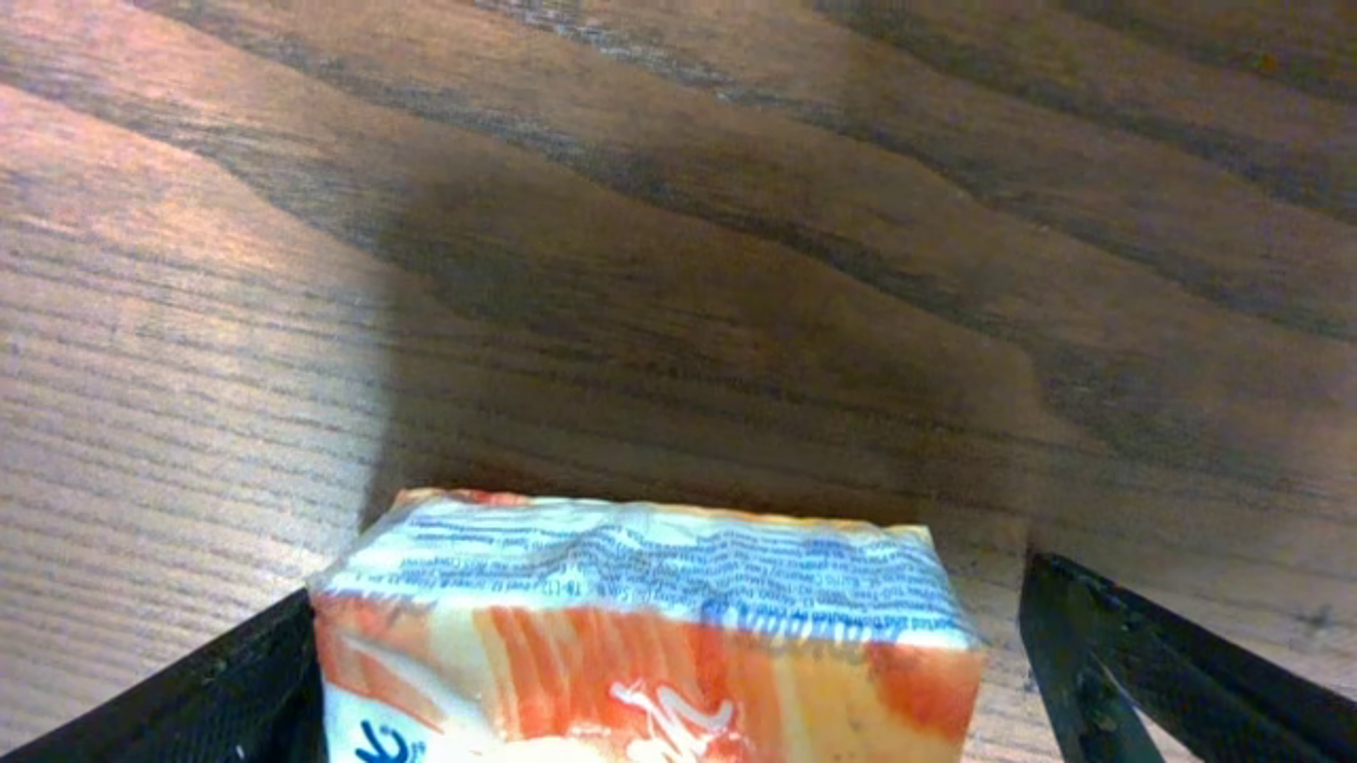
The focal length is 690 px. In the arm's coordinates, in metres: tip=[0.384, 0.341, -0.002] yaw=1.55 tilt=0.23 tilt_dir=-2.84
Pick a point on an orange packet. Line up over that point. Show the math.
Orange packet: at (635, 562)
Spot straight below the gripper: (670, 630)
Offset right in the image ~ -0.003 m
Offset up in the image ~ 0.017 m
Image right, in the arm's axes = (cos(yaw), sin(yaw)) = (cos(1.55), sin(1.55)) = (0.021, 1.000)
Image up, in the arm's axes = (-sin(yaw), cos(yaw)) = (-1.000, 0.021)
Move = offset right * image right + offset up * image up = -0.003 * (0.021, 1.000) + 0.017 * (-1.000, 0.021) = (-0.017, -0.003) m
New position = tip + move = (0.384, 0.341) + (-0.017, -0.003) = (0.367, 0.338) m
Distance to move = sqrt((-0.017)**2 + (-0.003)**2) = 0.017 m
Lined up to begin with (within 0.02 m)? 0.017 < 0.02, so yes
